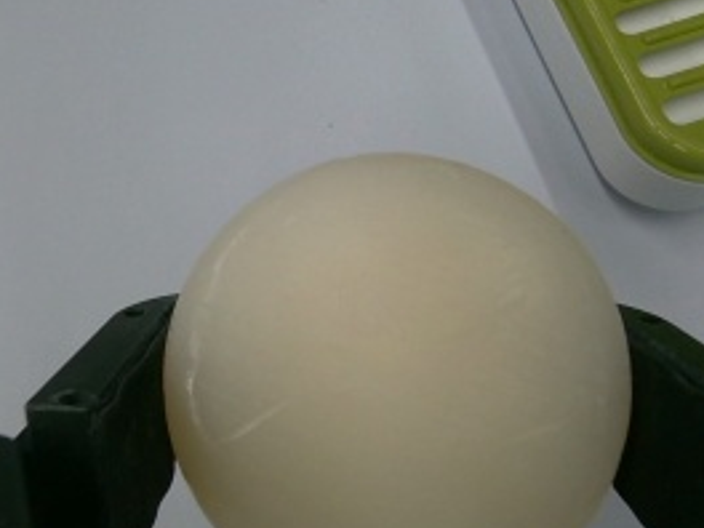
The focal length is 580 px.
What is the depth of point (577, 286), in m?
0.08
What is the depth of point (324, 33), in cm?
20.5
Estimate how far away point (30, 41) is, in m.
0.21
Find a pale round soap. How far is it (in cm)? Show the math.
Position in the image: (398, 388)
Endpoints: (166, 381), (628, 381)
Size in pixels = 628 - 166 = 462 px
Real size ≈ 6.4 cm
Depth = focal length * real size / size in pixels = 580 * 6.4 / 462 = 8.0 cm
